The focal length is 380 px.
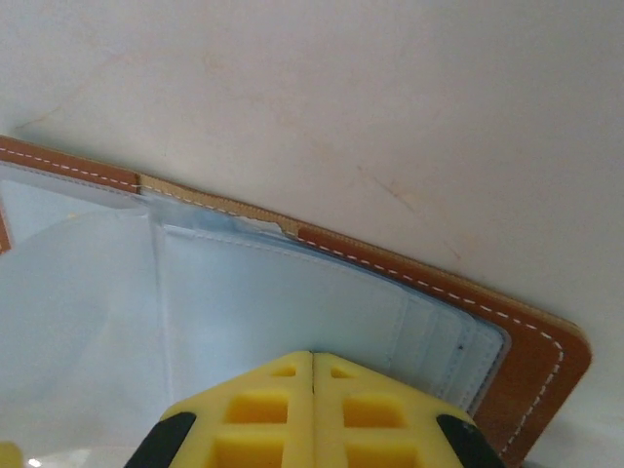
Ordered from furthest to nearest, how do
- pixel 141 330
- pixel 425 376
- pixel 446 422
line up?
pixel 141 330 → pixel 425 376 → pixel 446 422

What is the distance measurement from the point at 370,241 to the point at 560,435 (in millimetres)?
57

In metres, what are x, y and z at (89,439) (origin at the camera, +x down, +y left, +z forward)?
(0.076, 0.082, 0.141)

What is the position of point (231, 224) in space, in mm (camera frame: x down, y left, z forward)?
(-2, 18, 88)

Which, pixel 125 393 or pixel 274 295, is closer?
pixel 274 295

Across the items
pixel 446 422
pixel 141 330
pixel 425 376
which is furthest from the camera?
pixel 141 330

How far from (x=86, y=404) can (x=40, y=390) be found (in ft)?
0.055

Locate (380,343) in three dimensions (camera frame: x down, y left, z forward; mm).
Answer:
(24, -16, 85)

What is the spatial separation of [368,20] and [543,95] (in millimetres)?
30

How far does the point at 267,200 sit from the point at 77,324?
79 millimetres

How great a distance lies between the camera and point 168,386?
11.5 centimetres

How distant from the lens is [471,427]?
0.060m

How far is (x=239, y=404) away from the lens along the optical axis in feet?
0.231

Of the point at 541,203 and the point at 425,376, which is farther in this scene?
the point at 425,376

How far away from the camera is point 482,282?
73mm

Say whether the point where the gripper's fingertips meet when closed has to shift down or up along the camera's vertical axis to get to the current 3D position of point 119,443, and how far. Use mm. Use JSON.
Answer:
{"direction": "down", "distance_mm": 43}

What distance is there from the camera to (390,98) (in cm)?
6.7

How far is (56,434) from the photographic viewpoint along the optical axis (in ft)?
0.459

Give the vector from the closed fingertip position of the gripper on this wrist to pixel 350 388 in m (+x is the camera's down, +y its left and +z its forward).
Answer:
(-0.004, -0.006, -0.022)

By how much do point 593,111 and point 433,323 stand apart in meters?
0.046

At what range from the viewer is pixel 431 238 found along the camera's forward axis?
74 millimetres

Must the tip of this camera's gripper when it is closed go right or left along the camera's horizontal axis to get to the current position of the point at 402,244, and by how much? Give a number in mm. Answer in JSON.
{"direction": "right", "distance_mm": 17}

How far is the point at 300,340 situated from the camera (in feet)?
0.298

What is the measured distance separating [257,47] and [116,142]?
4.9 cm

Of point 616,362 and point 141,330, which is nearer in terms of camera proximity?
point 616,362

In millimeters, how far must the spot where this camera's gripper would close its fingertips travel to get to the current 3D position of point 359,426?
24

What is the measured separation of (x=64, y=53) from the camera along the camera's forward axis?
9.4cm
